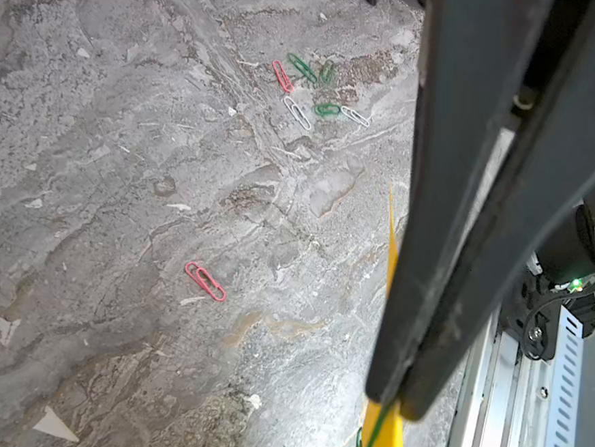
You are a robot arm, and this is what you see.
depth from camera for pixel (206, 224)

Around 298 millimeters.

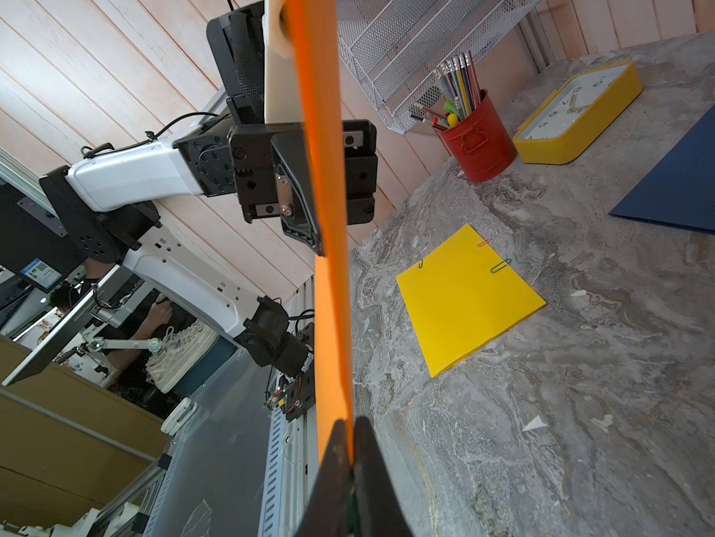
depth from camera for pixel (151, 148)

Around 305 millimeters.

